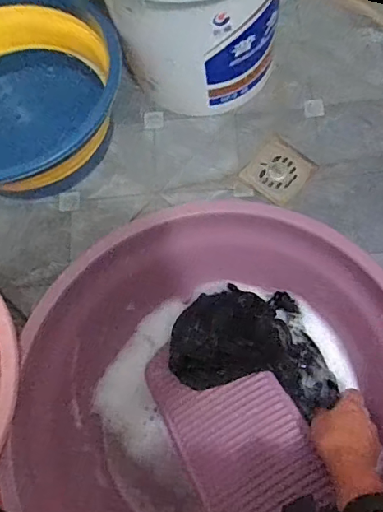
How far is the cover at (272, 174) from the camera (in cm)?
85.8
